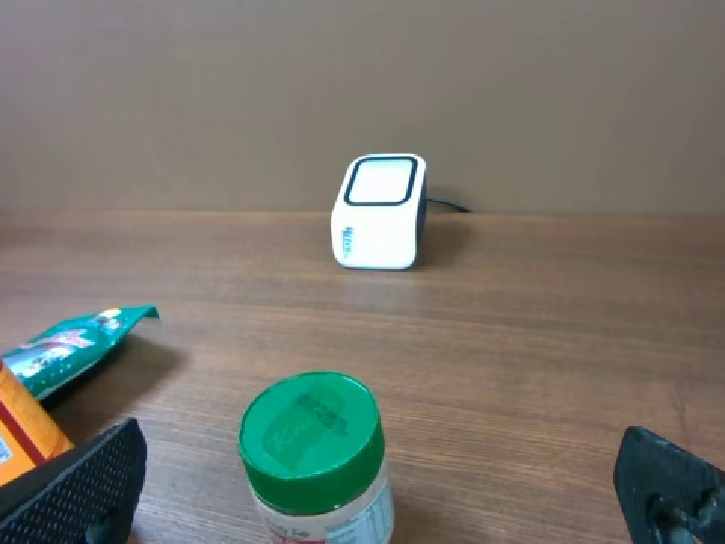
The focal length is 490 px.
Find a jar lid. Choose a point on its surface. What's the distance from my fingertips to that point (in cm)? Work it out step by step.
Where the fingertips would meet: pixel (379, 450), depth ≈ 9.5 cm
Jar lid: pixel (310, 438), depth ≈ 21.4 cm
Ahead = object depth - fingertip depth = 21.4 - 9.5 = 11.9 cm
Right of the fingertips ≈ -3.1 cm
Down from the fingertips ≈ 3.9 cm
Distance = √(ahead² + right² + down²) = √(11.9² + (-3.1)² + 3.9²) = 12.9 cm
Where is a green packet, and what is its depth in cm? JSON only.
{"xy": [61, 354], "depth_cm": 36.3}
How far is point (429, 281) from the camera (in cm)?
49.3
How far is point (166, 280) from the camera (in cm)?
55.7
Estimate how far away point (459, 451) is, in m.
0.306
